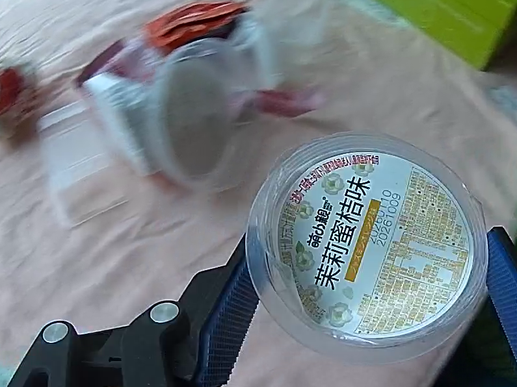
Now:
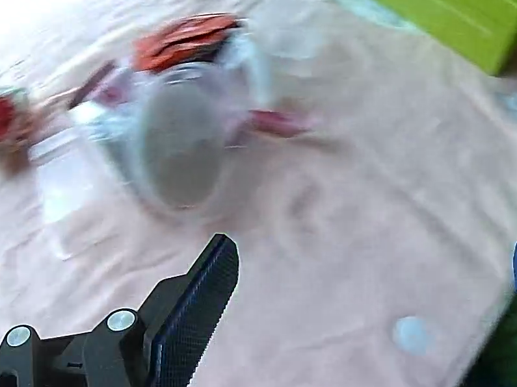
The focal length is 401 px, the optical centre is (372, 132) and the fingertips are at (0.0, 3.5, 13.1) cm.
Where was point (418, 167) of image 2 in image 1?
[412, 149]
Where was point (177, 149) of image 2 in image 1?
[189, 121]
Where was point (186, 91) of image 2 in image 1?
[199, 67]
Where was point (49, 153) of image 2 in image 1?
[57, 124]
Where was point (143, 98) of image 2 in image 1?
[157, 72]
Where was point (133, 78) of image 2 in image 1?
[144, 55]
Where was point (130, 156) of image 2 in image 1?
[146, 123]
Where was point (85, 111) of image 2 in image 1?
[98, 82]
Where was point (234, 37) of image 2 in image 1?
[243, 21]
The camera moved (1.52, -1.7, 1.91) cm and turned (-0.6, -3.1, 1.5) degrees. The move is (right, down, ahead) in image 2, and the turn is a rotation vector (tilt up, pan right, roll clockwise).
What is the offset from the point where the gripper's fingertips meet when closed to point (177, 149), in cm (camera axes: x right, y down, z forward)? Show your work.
Match in image 1: (189, 121)
Lens distortion: too large to triangulate
Depth by eye: about 21.4 cm
Right of the camera: about -11.3 cm
Down from the camera: about 1.0 cm
Offset = (right, down, depth) - fingertips = (-11.3, 1.0, 21.4) - (0.0, 3.5, 13.1) = (-11.3, -2.5, 8.3) cm
Between the fingers? no
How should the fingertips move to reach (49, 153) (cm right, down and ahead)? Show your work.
Match in image 1: (57, 124)
Lens distortion: too large to triangulate
Depth by eye: about 23.1 cm
Right of the camera: about -24.5 cm
Down from the camera: about 1.6 cm
Offset = (right, down, depth) - fingertips = (-24.5, 1.6, 23.1) - (0.0, 3.5, 13.1) = (-24.5, -1.9, 10.0) cm
Between the fingers? no
